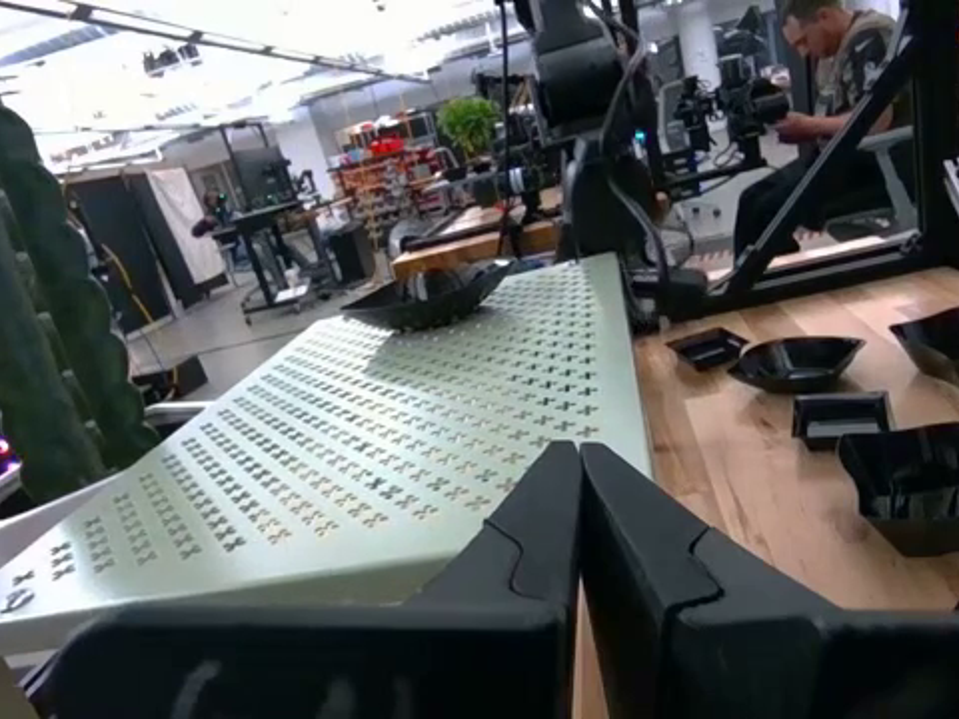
Prompt: Is the glossy black leaf-shaped mini plate near (956, 496) located on the left relative to the gripper in this image?
Response: no

Prompt: distance camera the glossy black leaf-shaped mini plate near (956, 496)
In cm, please.
Response: 43.6 cm from the camera.

Prompt: on the wrist cam picture how far up or down is the glossy black leaf-shaped mini plate near (956, 496) from where the fingers aim
In cm, please.
Response: Roughly 17.7 cm down.

